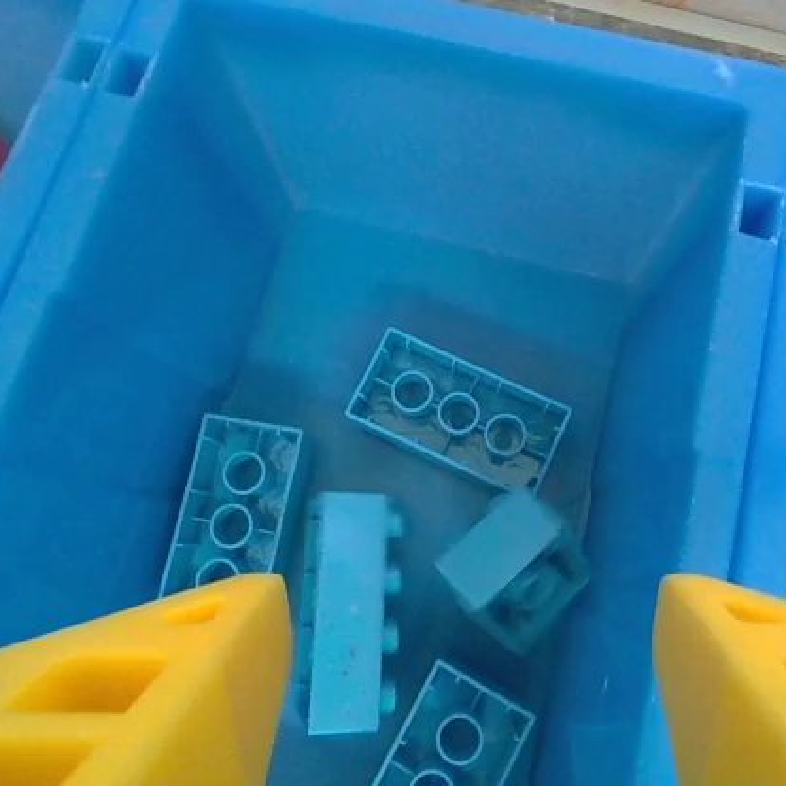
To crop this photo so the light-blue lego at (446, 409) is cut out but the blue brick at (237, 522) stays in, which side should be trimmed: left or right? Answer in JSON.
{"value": "right"}
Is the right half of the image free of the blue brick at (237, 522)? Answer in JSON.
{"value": "yes"}
